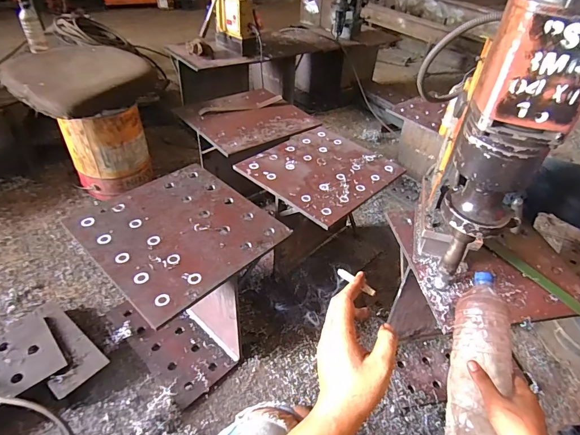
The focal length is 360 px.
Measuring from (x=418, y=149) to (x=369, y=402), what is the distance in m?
1.58

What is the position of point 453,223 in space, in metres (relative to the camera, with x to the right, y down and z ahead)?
(0.305, 0.011, 0.643)

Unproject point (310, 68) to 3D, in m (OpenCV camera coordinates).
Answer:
(0.159, -1.104, 2.674)

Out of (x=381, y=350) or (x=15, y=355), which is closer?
(x=381, y=350)

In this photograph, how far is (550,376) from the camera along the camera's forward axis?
1.05 meters

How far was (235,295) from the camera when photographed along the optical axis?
1211 mm

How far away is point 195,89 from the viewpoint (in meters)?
2.02

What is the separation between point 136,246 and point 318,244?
0.69m

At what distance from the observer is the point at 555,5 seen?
409 mm

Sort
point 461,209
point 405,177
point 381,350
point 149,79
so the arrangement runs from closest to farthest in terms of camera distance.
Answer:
1. point 381,350
2. point 461,209
3. point 149,79
4. point 405,177

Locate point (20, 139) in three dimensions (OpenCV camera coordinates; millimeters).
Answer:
(-1180, -346, 1717)

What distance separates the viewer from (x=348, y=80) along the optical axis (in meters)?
2.50

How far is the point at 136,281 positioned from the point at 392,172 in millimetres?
800

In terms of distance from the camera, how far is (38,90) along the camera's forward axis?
3.940 feet

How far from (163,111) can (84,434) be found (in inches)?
65.90

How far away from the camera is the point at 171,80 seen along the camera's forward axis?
8.584 feet

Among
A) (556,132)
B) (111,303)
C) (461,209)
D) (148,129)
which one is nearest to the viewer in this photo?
(556,132)

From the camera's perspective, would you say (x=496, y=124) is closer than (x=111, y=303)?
Yes

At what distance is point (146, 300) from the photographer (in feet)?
2.52

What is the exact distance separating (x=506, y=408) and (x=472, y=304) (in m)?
0.16

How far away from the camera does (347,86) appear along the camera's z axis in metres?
2.56

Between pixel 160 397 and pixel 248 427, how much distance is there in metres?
0.61

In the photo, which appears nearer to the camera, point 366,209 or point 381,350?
point 381,350
